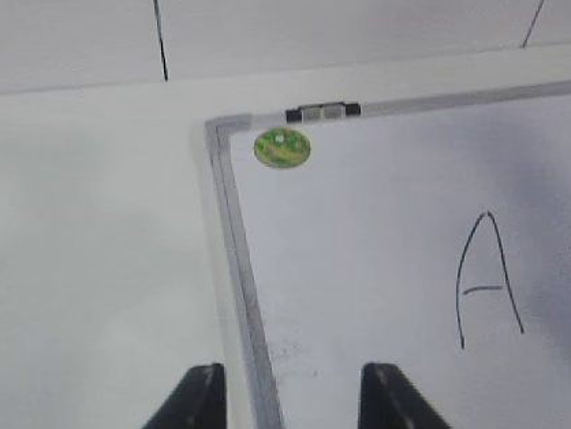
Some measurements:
Input: What distance separates the spot at (354,360) from the camera in cm? Digits only.
Output: 51.0
Input: The spot at (26,377) and the spot at (422,182): which is further from the camera?
Output: spot at (422,182)
Input: I'd like the distance from the camera to the spot at (134,358). (in cm) Digits only.
Output: 51.2
Input: How far would I have to move to get from the spot at (422,182) to the white table at pixel (21,273) in a straight line in cm? Digits only.
Output: 35.9
Input: Range to the spot at (140,305) in cm? Digits only.
Output: 54.1
Input: Is the white table at pixel (21,273) less than 30 centimeters out from the lens? Write 1 for yes and 0 for no.
Output: 0
Input: In this picture, how far from the camera is the spot at (217,165) in cm? Digits only.
Output: 62.4
Input: How far does the camera sit from the spot at (533,409) in cm? Digits only.
Output: 49.2
